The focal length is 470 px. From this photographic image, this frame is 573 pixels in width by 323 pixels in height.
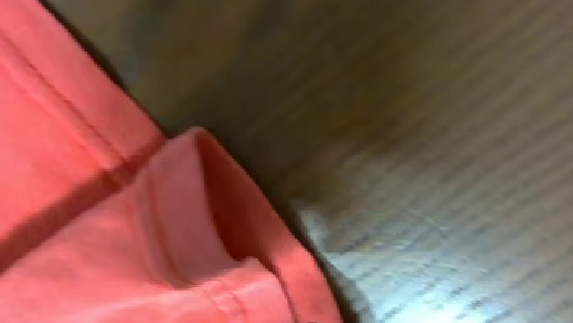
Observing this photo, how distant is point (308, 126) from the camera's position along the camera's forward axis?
109 millimetres

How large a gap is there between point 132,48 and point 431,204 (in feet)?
0.258

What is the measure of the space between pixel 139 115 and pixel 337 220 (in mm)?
54

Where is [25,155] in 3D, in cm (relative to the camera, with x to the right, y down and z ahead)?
(-6.8, -0.2, 11.8)

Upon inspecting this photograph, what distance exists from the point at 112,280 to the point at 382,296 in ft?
0.220

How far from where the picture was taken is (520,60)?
10.1 centimetres

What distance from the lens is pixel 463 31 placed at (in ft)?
0.333

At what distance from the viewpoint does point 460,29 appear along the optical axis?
3.99 inches

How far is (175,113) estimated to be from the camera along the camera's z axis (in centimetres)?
11.2

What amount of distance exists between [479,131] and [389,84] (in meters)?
0.022

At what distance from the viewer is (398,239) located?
11.3cm

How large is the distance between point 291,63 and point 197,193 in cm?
3.6

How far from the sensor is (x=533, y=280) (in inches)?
4.38

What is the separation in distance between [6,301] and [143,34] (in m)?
0.078

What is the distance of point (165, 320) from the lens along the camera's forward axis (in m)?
0.118

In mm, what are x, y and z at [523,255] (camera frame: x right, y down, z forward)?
(54, 22, 110)

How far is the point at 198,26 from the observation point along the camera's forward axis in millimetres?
107

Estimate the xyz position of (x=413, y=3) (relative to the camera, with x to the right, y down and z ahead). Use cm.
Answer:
(2.6, -3.3, 10.1)
